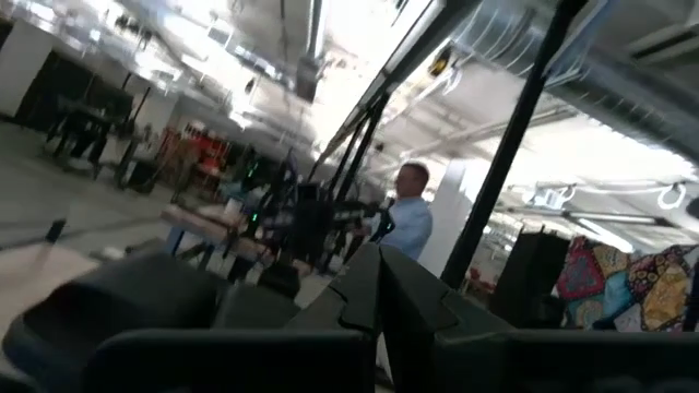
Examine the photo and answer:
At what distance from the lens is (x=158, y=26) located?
15.107 feet

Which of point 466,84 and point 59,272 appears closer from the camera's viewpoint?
point 59,272

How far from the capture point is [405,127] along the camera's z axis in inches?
186.60

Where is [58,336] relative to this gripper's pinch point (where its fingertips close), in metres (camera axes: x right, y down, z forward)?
(-0.190, 0.065, 0.105)

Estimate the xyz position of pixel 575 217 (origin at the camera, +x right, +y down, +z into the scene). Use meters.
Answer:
(2.616, 0.209, 4.115)

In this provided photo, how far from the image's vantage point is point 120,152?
4563mm

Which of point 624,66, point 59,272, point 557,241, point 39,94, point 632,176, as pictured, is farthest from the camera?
point 39,94

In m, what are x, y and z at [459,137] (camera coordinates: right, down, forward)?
(1.346, -0.789, 4.431)

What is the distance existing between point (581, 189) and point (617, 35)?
2316 mm

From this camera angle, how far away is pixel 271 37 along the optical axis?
4134 millimetres

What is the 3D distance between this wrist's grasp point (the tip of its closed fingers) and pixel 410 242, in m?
2.049

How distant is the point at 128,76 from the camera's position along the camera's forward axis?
4.564m

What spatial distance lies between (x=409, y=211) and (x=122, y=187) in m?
4.133

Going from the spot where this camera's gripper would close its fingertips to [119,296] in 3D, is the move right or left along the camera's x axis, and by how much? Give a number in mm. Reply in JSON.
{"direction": "left", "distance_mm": 172}

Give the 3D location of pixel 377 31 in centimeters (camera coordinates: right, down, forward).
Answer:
(21.9, -145.6, 303.7)

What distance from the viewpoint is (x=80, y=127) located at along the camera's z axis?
174.82 inches

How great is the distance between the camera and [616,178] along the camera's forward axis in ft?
12.028

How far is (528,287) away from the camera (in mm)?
2826

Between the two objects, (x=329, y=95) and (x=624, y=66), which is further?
(x=329, y=95)

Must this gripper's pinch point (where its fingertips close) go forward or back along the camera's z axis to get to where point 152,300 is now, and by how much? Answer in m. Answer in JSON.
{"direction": "forward", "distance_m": 0.143}

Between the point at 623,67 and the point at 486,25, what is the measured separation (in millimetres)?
920

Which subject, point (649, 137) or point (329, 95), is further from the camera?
point (329, 95)

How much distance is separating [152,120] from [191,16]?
141.6 centimetres

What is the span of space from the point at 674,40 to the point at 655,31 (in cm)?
12.1

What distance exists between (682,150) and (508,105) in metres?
1.404

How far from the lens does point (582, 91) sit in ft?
7.780

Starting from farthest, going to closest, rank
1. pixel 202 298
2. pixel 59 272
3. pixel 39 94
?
pixel 39 94, pixel 59 272, pixel 202 298
